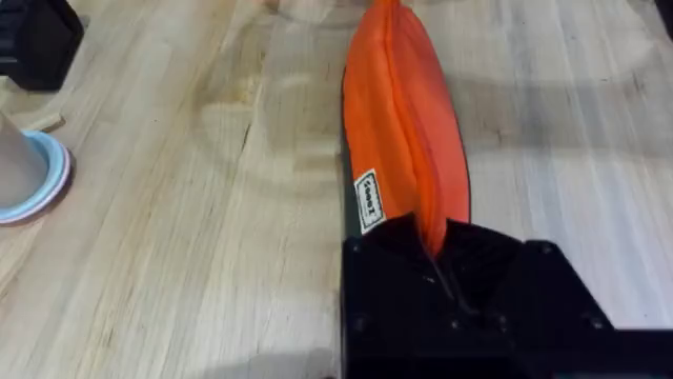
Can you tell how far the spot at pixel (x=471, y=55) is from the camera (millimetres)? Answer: 360 mm.
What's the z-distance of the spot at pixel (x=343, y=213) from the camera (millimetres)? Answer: 288 mm.
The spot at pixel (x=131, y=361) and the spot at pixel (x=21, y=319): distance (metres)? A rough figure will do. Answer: 0.09 m.
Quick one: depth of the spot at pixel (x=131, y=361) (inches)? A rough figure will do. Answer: 10 in.
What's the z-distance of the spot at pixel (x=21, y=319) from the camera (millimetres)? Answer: 258 mm.
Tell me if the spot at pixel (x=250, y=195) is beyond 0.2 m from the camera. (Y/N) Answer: Y.
